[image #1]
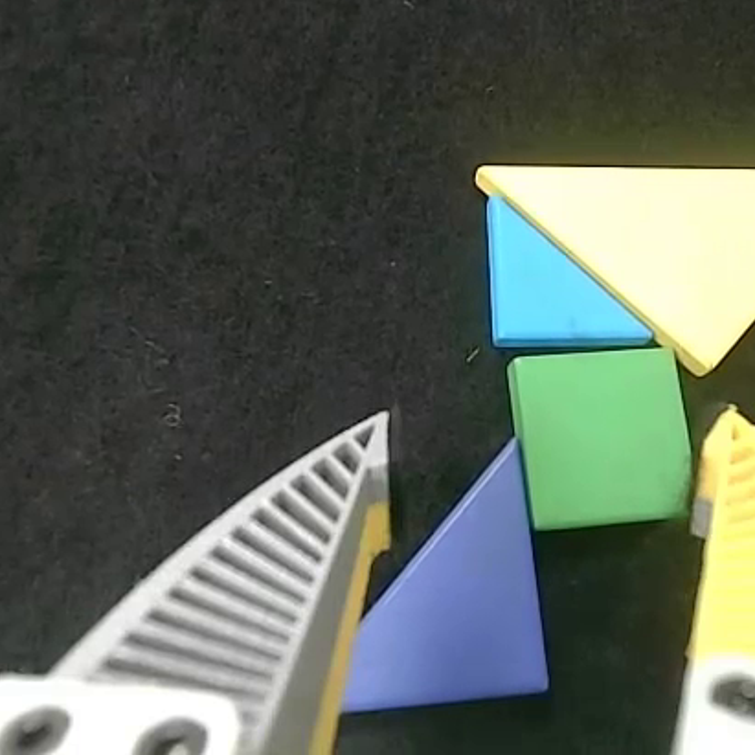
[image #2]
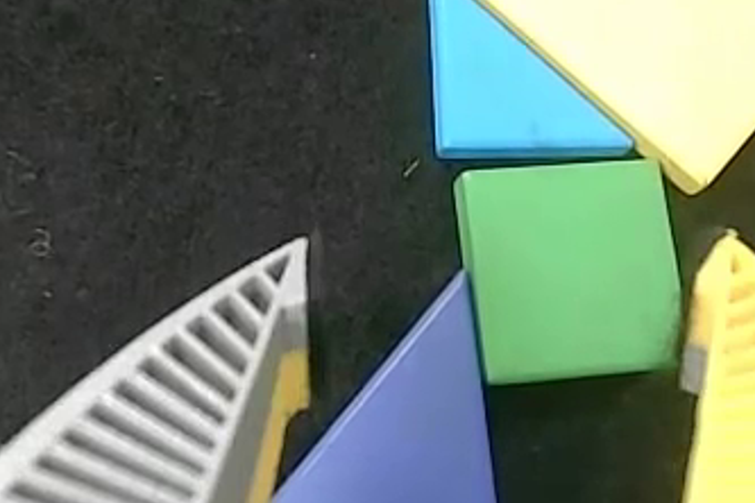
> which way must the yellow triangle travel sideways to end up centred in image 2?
left
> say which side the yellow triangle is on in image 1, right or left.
right
